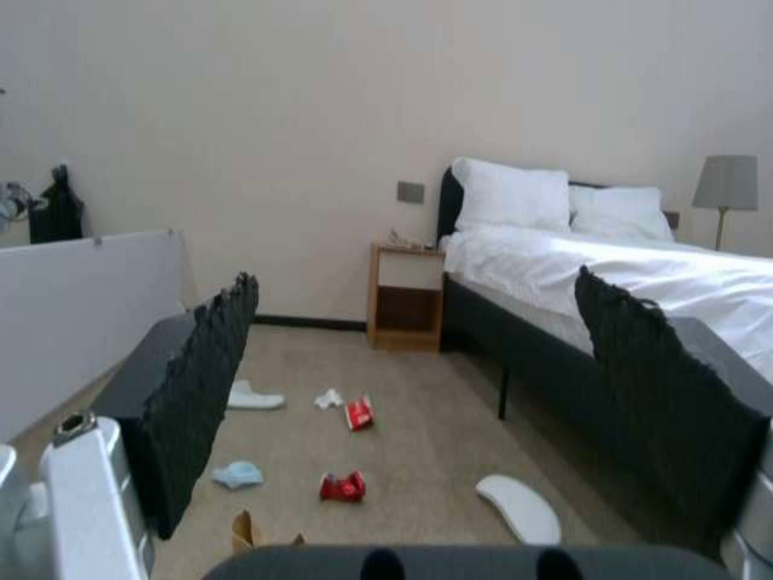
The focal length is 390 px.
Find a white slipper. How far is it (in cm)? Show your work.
Location: (530, 516)
Endpoints: (507, 522), (538, 494)
Apparent span = sqrt((538 - 507)^2 + (522 - 494)^2) = 42 px
Physical span: about 10.5 cm
Depth = focal length * physical span / apparent span = 390 * 10.5 / 42 = 97.5 cm
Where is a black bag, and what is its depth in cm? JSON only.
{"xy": [57, 212], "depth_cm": 213.5}
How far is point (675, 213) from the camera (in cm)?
280.9
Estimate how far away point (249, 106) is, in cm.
228.1
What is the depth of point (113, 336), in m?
1.577
